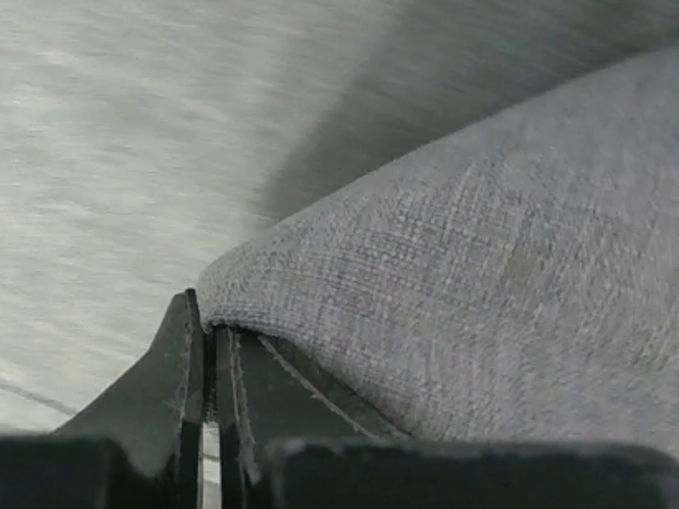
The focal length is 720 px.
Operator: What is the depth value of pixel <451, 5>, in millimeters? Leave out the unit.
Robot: 181
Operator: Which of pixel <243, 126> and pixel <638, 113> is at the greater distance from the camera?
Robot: pixel <243, 126>
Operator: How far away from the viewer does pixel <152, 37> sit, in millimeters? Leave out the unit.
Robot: 171
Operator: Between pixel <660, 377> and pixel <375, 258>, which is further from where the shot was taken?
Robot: pixel <660, 377>
